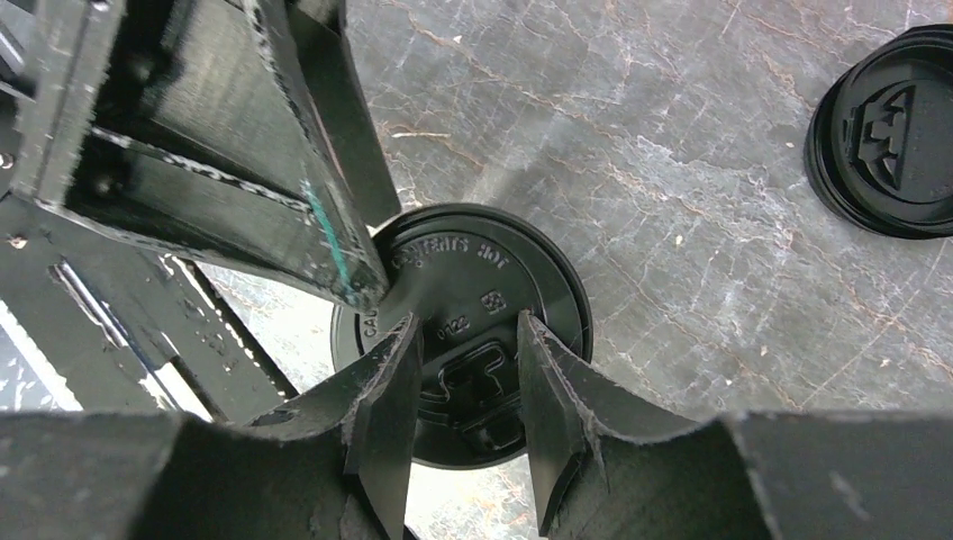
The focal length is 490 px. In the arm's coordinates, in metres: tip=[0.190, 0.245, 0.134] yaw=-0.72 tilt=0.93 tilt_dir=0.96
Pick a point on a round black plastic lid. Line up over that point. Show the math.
Round black plastic lid: pixel (478, 269)
Where the gripper would land: (477, 322)
Offset right in the picture ≈ 0.000 m
Offset up in the picture ≈ 0.018 m
Picture right, in the arm's axes = (cos(yaw), sin(yaw)) = (cos(-0.72), sin(-0.72)) = (0.752, -0.659)
Picture up, in the arm's axes = (-sin(yaw), cos(yaw)) = (0.659, 0.752)
Move = offset right · picture right + offset up · picture up = 0.000 · (0.752, -0.659) + 0.018 · (0.659, 0.752) = (0.012, 0.014) m
Goal = tip + move = (0.190, 0.245) + (0.012, 0.014) = (0.202, 0.259) m
Distance to move = √(0.012² + 0.014²) = 0.018 m
Already lined up (within 0.02 m)? 0.018 < 0.02, so yes
